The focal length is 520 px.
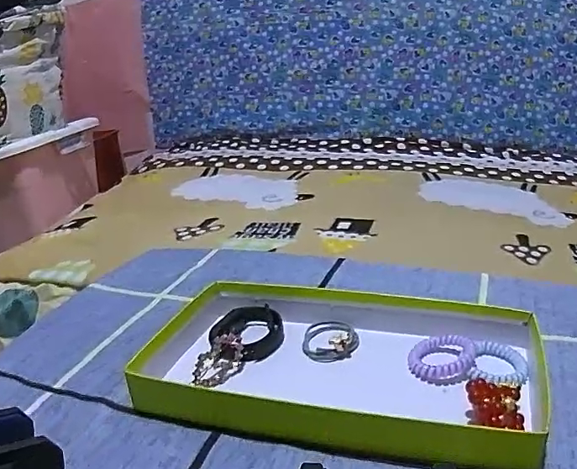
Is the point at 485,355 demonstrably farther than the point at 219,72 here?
No

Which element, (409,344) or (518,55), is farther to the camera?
(518,55)

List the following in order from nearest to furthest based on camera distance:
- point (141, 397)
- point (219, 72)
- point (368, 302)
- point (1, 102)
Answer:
point (141, 397) → point (368, 302) → point (1, 102) → point (219, 72)

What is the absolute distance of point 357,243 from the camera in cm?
81.3

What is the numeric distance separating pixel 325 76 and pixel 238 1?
36.9 centimetres

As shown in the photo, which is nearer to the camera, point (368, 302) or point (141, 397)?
point (141, 397)

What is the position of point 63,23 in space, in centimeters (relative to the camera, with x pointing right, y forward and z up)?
(-61.2, 122.0, 58.8)

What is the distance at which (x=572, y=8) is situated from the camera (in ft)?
4.034

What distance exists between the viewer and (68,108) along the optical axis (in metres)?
1.736

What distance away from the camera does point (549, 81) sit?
1.323 metres

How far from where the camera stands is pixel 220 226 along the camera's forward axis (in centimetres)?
92.1

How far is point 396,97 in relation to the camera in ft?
4.827

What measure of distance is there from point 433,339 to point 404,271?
153mm

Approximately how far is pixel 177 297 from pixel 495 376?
319 millimetres

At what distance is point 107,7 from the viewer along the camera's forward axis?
5.232 ft

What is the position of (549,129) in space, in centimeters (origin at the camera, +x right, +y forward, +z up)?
(74.3, 136.9, 34.1)

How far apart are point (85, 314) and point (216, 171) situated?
0.869m

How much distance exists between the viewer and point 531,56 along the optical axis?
1.316 m

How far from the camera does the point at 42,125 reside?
1.174 metres

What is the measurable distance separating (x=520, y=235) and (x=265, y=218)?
0.454 metres

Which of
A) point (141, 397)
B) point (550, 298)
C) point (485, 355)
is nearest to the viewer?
point (141, 397)

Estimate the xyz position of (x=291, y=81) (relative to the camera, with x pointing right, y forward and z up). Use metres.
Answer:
(-0.004, 1.539, 0.471)

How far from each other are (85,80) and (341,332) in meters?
1.621
